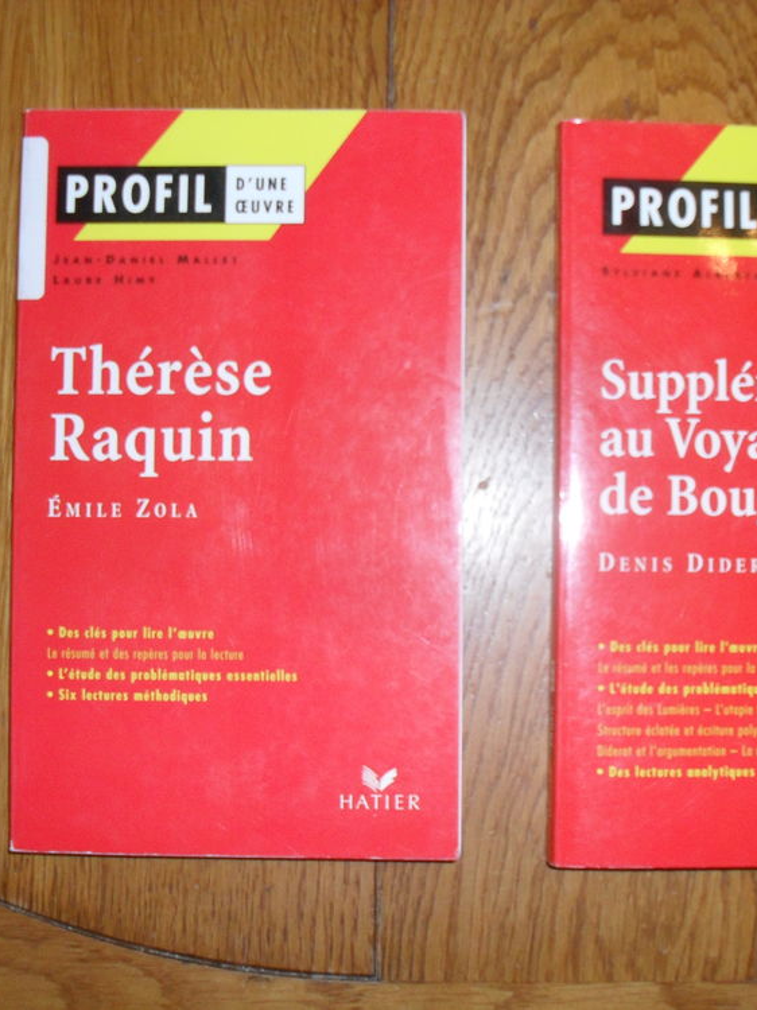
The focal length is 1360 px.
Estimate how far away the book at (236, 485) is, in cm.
33.2
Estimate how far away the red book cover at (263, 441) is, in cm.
33.2
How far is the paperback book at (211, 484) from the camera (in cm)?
33.2
